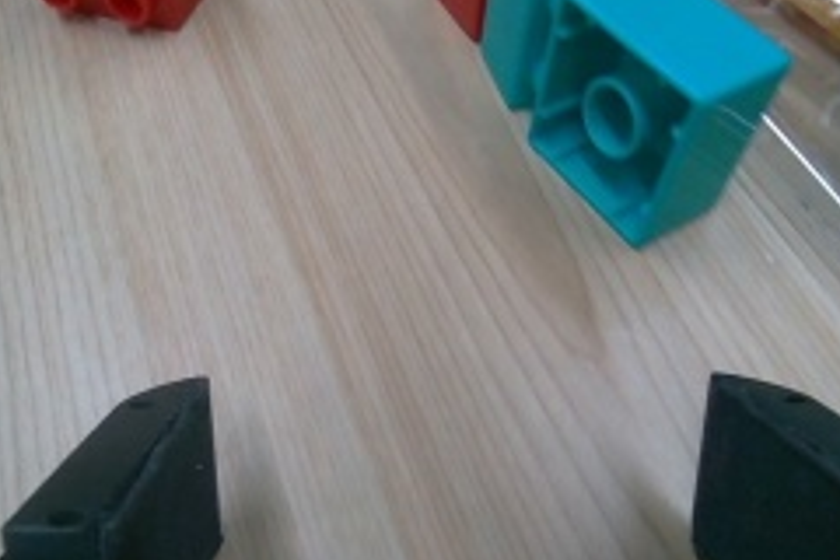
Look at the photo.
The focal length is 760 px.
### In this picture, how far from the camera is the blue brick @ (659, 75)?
about 10.8 centimetres

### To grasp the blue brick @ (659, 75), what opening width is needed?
about 3.8 centimetres

